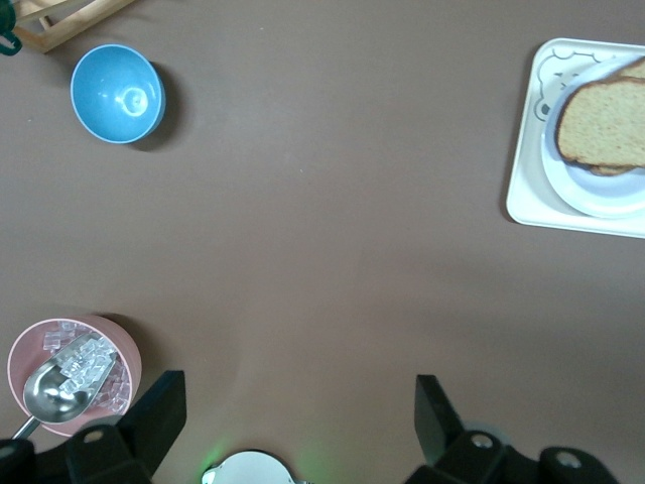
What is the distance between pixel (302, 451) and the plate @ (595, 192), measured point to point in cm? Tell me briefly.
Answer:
Straight line: 64.6 centimeters.
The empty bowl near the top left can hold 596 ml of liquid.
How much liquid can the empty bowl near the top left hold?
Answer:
596 ml
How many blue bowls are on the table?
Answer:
There is one blue bowl on the table.
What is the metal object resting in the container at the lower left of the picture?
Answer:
A metal scoop
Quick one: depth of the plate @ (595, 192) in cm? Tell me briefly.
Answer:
The plate @ (595, 192) sits about 58.9 centimeters away.
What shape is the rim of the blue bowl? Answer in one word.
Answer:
Round
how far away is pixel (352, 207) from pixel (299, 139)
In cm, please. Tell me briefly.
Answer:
That's roughly 13.2 centimeters.
